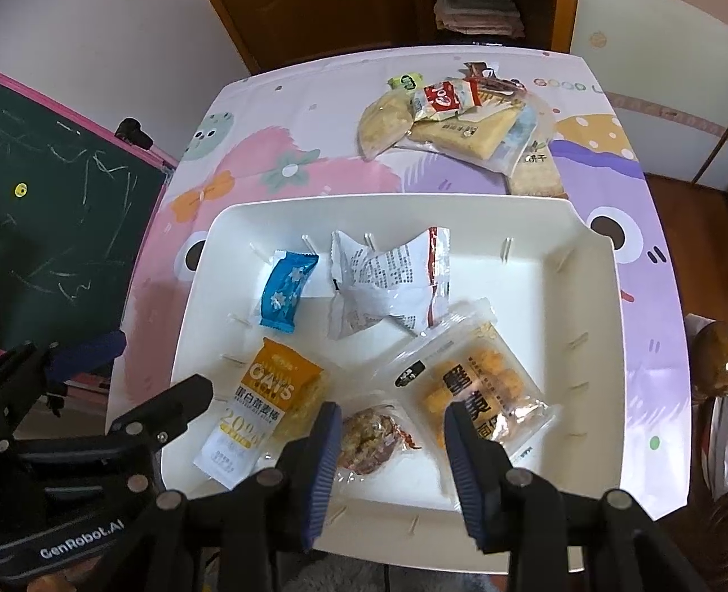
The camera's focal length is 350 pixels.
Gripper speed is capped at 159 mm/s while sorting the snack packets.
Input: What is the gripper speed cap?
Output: The gripper speed is capped at 159 mm/s.
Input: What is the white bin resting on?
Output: A table with a colorful cartoon cover
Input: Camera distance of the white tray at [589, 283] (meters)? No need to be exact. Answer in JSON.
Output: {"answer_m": 0.22}
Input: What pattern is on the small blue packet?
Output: White stars or flowers
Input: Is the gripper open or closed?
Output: Open
